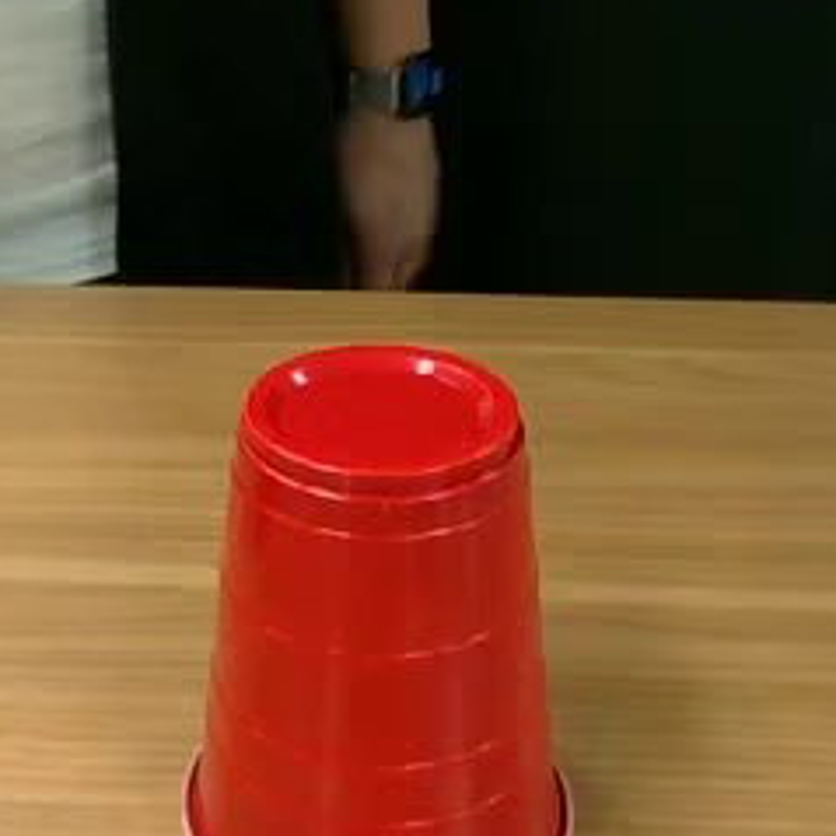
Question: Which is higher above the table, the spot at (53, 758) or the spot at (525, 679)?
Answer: the spot at (525, 679)

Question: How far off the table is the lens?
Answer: approximately 0.259 m

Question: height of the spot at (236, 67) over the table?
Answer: approximately 0.094 m

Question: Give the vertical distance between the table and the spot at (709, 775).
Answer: approximately 0.000 m

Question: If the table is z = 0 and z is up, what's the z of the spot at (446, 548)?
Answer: approximately 0.097 m

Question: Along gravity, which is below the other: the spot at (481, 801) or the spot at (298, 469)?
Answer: the spot at (481, 801)

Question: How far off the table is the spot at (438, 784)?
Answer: approximately 0.041 m

